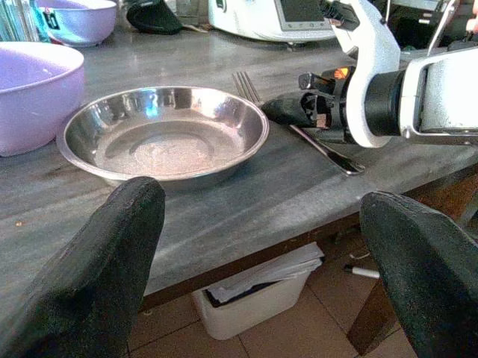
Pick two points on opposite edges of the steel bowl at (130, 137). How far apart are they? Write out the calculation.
Physical size ≈ 15.1 cm
Endpoints: (57, 137), (266, 137)
Apparent size = 266 - 57 = 209 px
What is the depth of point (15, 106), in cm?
19.7
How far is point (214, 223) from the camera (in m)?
0.195
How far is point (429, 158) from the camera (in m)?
0.268
